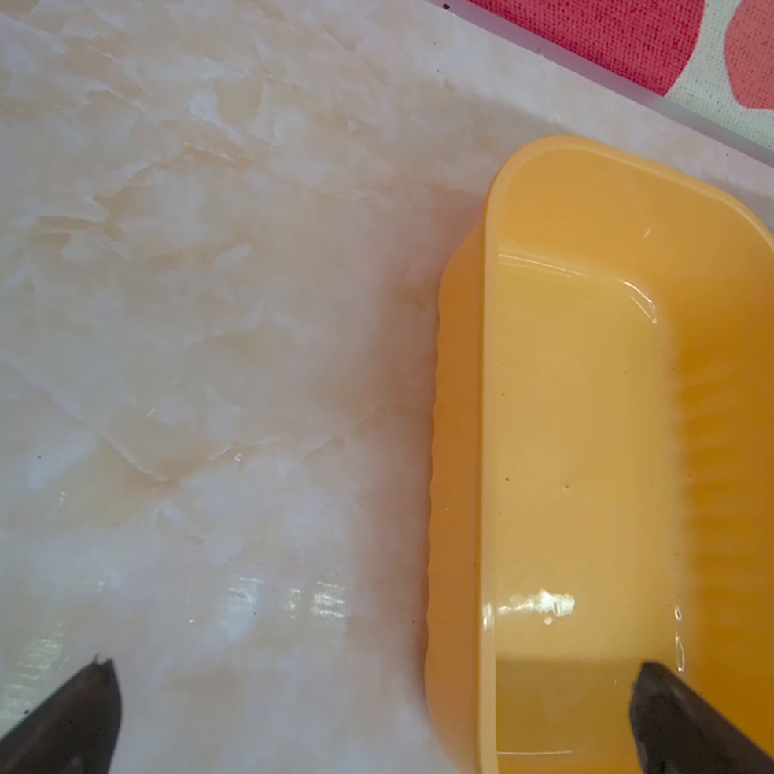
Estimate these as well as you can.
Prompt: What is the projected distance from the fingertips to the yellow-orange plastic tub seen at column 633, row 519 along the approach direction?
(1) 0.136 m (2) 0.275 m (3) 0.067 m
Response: 1

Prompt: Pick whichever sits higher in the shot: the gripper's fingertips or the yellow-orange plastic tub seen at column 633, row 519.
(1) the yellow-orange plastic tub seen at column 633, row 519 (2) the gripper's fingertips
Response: 1

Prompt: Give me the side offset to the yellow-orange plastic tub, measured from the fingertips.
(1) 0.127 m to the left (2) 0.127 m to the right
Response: 2

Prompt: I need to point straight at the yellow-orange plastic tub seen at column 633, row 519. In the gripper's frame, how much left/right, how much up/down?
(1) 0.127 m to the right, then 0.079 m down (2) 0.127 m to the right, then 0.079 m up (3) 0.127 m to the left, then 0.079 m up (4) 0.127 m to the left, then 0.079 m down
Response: 1

